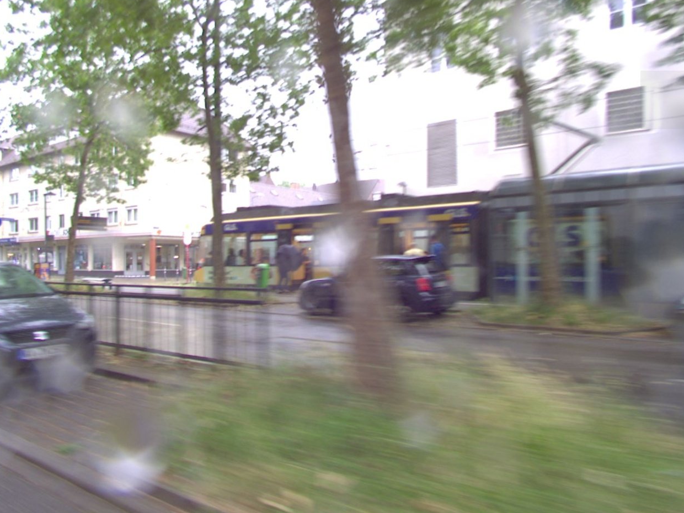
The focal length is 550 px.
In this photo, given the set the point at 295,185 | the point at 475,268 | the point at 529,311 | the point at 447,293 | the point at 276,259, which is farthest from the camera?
the point at 295,185

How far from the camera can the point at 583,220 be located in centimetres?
1377

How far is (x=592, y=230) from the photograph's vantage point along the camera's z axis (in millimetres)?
13597

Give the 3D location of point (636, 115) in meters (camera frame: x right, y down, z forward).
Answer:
(10.32, -4.83, 20.35)

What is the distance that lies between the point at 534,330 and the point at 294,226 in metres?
10.2

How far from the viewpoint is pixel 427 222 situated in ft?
54.0

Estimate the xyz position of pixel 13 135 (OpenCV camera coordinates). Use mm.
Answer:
(-12714, -4557, 20249)

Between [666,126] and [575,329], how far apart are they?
13.0m

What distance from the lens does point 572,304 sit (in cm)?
1092

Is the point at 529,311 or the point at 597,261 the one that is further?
the point at 597,261

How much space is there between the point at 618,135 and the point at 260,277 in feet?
45.0

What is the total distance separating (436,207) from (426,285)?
4.76 metres

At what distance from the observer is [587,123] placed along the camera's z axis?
21097 millimetres

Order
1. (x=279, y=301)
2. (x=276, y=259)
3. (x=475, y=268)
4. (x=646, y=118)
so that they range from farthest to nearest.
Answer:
1. (x=646, y=118)
2. (x=276, y=259)
3. (x=279, y=301)
4. (x=475, y=268)

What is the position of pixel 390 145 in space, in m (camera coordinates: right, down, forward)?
(2.19, -5.04, 25.88)

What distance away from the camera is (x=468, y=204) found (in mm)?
15458

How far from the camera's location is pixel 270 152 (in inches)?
705

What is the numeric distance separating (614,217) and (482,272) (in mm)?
3389

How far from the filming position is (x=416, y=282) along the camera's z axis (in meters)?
11.8

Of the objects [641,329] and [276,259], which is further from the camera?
[276,259]

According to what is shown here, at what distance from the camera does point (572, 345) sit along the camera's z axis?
10.3 meters

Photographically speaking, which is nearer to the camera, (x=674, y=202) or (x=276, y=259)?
(x=674, y=202)

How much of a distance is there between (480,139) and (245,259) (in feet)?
35.8
